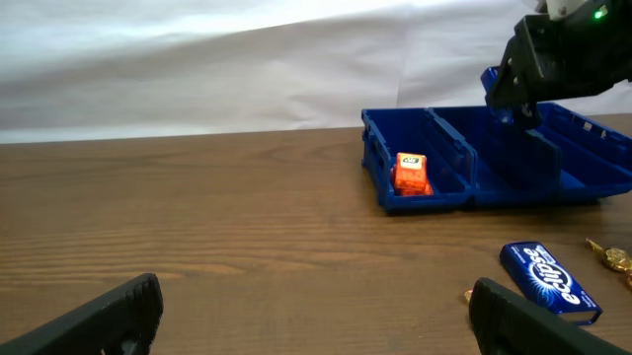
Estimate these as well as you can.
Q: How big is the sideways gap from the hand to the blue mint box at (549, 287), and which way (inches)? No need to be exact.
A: I'd say 8 inches right.
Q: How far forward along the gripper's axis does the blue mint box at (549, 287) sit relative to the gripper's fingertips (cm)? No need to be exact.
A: Estimated 14 centimetres.
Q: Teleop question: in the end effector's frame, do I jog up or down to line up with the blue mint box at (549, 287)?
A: Move down.
